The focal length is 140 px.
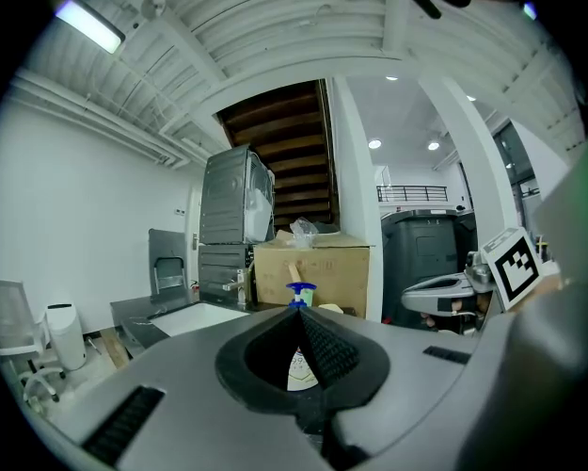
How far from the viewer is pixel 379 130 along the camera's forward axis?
9.433ft

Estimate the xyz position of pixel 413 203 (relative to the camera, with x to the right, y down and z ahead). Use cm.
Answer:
(454.6, -124.4, 440.8)

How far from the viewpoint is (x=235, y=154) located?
42.41 inches

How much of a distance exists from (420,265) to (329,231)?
88.4cm

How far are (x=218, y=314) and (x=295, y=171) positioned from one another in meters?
1.900

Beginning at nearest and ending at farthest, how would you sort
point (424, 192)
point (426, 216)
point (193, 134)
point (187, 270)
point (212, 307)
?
point (212, 307) < point (426, 216) < point (193, 134) < point (187, 270) < point (424, 192)

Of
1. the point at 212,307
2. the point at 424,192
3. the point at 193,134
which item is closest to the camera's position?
the point at 212,307

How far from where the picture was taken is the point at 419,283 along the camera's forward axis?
27.58 inches

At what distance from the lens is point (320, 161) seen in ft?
5.655

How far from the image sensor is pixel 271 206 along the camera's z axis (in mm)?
1370

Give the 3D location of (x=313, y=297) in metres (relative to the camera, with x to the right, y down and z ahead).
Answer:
(0.085, 0.268, 0.585)

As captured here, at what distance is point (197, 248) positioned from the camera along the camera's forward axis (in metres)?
2.474

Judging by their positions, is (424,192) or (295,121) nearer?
(295,121)

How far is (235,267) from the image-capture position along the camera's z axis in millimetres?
991

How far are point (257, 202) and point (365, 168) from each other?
84.3 cm

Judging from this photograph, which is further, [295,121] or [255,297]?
[295,121]

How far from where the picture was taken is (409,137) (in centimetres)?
285.3

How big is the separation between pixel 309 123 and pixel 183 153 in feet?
6.405

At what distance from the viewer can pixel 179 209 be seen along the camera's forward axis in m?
2.133

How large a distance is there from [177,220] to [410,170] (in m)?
7.040

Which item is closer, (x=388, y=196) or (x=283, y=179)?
(x=283, y=179)

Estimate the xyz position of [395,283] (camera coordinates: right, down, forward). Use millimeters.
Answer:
(684, 321, 813)

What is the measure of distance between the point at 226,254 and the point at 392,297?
123.6 cm
